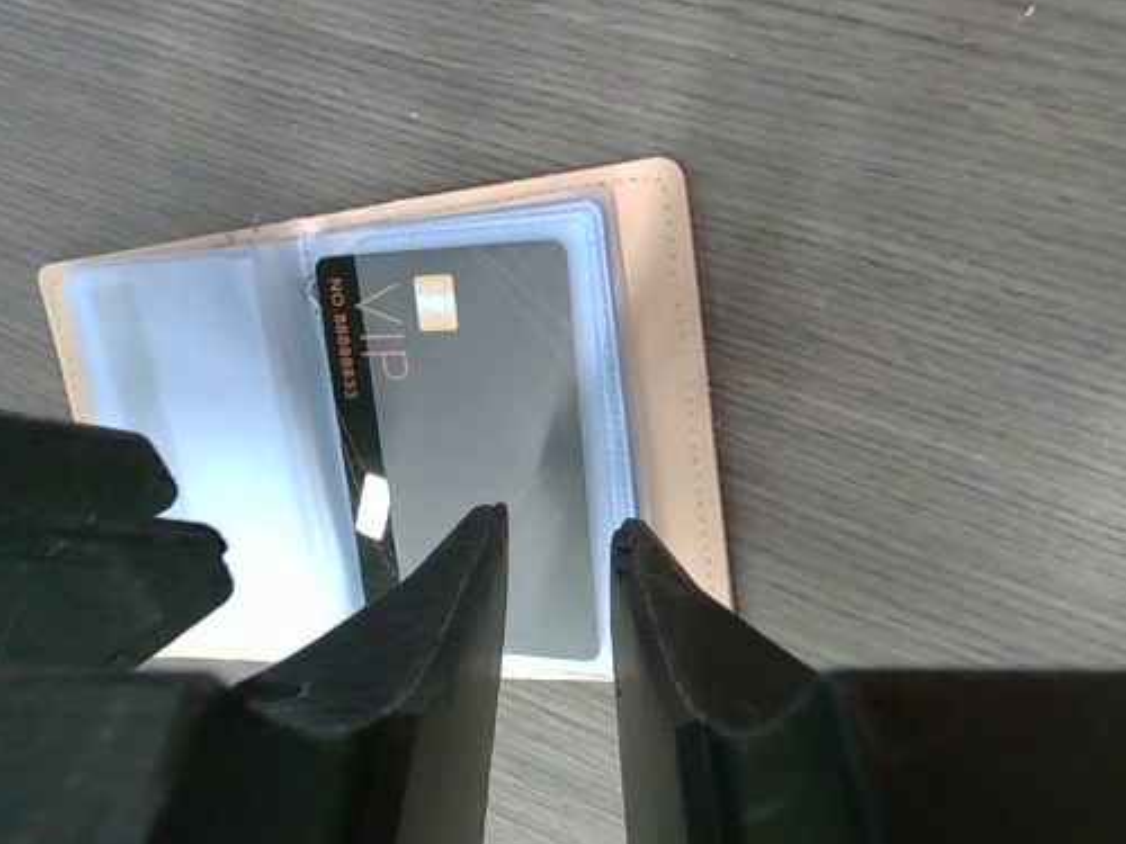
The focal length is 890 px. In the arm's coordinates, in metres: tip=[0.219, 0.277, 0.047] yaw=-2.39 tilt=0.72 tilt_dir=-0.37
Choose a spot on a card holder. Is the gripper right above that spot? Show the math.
Card holder: pixel (663, 385)
Spot straight below the gripper: (608, 488)
Error right in the image ≈ 0.010 m
Error up in the image ≈ 0.021 m
Image right, in the arm's axes = (cos(yaw), sin(yaw)) = (cos(-2.39), sin(-2.39)) = (-0.731, -0.683)
Image up, in the arm's axes = (-sin(yaw), cos(yaw)) = (0.683, -0.731)
Move = error right · image right + error up · image up = 0.010 · (-0.731, -0.683) + 0.021 · (0.683, -0.731) = (0.007, -0.022) m
New position = tip + move = (0.219, 0.277) + (0.007, -0.022) = (0.226, 0.255) m
Length of the move = √(0.007² + (-0.022)²) = 0.023 m
Lined up (within 0.02 m)? 0.023 ≥ 0.02, so no
